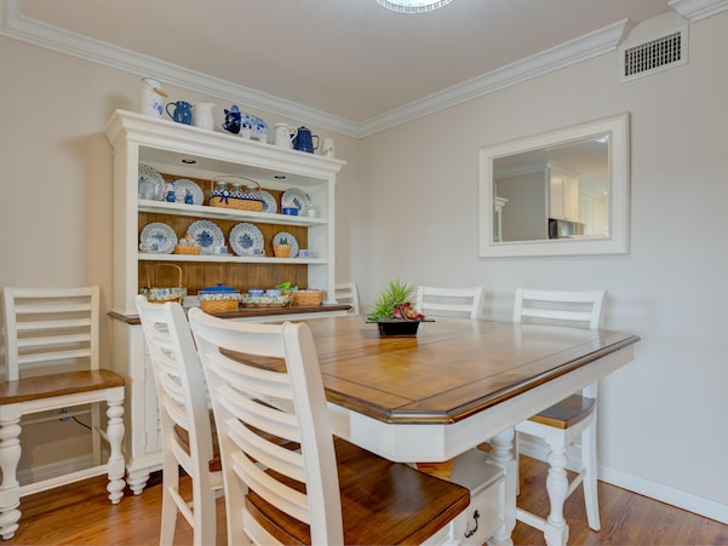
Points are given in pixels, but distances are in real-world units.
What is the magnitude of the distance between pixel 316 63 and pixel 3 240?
6.51ft

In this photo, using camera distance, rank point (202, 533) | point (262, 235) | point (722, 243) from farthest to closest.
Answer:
point (262, 235), point (722, 243), point (202, 533)

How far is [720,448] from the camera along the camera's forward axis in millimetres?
1943

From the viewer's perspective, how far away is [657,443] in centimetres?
214

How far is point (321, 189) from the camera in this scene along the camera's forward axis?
3.29 metres

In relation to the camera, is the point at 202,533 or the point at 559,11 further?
the point at 559,11

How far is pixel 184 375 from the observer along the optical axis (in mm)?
1169

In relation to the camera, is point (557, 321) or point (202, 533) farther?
point (557, 321)

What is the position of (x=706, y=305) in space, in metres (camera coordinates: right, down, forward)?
(1.63, 0.16, 1.98)

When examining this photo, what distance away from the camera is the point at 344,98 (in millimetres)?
3176

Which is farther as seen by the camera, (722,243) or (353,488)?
(722,243)

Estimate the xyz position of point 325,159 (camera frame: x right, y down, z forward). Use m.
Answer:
(-0.28, -0.81, 3.02)

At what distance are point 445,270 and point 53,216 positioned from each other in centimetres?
247

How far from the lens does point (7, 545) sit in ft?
5.74

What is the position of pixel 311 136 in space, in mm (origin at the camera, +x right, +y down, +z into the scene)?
(-382, -1006, 3104)

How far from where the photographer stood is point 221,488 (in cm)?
132

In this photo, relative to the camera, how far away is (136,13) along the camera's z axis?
2.13 meters

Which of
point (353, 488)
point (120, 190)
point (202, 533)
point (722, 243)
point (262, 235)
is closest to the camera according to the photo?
point (353, 488)

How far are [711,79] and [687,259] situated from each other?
854 millimetres

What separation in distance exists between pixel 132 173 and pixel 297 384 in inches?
78.3

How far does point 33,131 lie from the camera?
7.46 ft

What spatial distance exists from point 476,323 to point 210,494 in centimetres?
136

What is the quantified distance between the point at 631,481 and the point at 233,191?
116 inches
